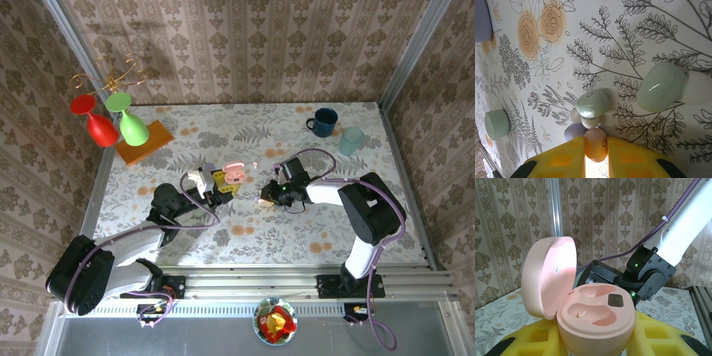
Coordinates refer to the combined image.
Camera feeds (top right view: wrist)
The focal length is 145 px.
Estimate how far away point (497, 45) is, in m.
0.193
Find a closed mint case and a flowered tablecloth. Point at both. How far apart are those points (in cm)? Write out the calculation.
Closed mint case: at (662, 87), depth ~ 5.3 cm
Flowered tablecloth: at (668, 154), depth ~ 7.1 cm
Difference across the image ~ 3.5 cm
Depth difference = 7.1 - 5.3 = 1.8 cm
Straight-line distance = sqrt(difference across the image**2 + depth difference**2) = sqrt(3.5**2 + 1.8**2) = 3.9 cm
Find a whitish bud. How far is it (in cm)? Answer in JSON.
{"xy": [590, 121], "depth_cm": 8.8}
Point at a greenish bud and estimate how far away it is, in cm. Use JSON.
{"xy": [592, 104], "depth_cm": 8.1}
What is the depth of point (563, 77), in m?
0.113
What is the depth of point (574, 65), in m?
0.101
